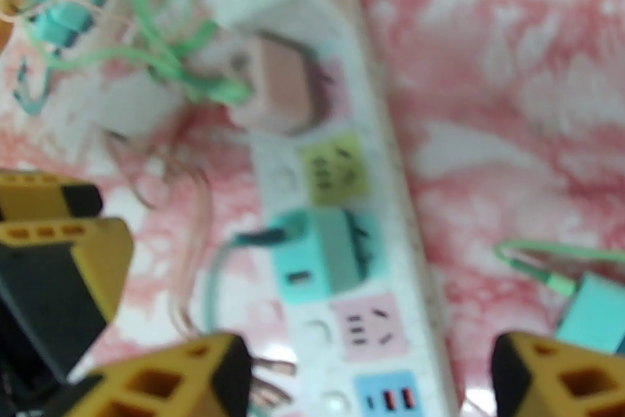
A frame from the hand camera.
Estimate how far the teal plug near x=326, y=255 sits to the left or right of the gripper tips. Answer: It comes to 0.021 m to the left.
Across and up/down, how far is the pink plug near x=278, y=91 from where the TCP is pointing? Answer: Translate 0.045 m to the left and 0.018 m up.
What's the approach-axis offset to the white power strip near x=398, y=250 from the fingertips? Answer: About 0.104 m along the axis.
How far in front of the tool tip does the pink plug near x=278, y=91 sit along the gripper's axis, ignoring sideways offset? Answer: Approx. 0.130 m.
From the tips of the fingers, how far forward along the approach axis is the loose teal adapter near x=607, y=316? Answer: About 0.058 m along the axis.
How far is the white power strip near x=398, y=250 laterally from where the fingertips are? Answer: Estimate: 0.011 m to the right.
